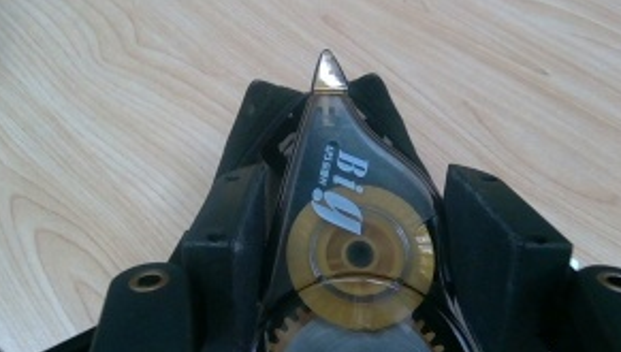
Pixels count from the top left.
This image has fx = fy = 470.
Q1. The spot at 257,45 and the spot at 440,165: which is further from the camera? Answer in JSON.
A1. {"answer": "spot at 257,45"}

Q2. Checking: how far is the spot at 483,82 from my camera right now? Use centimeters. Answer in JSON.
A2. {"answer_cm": 29.2}

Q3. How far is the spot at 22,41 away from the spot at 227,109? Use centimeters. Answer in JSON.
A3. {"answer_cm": 15.8}

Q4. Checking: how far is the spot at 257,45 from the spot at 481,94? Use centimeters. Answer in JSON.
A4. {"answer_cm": 14.7}

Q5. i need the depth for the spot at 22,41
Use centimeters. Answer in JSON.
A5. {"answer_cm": 31.3}

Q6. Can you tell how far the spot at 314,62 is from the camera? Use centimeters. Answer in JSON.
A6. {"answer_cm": 30.1}

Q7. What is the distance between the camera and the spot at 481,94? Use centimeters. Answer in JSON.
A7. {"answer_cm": 28.6}

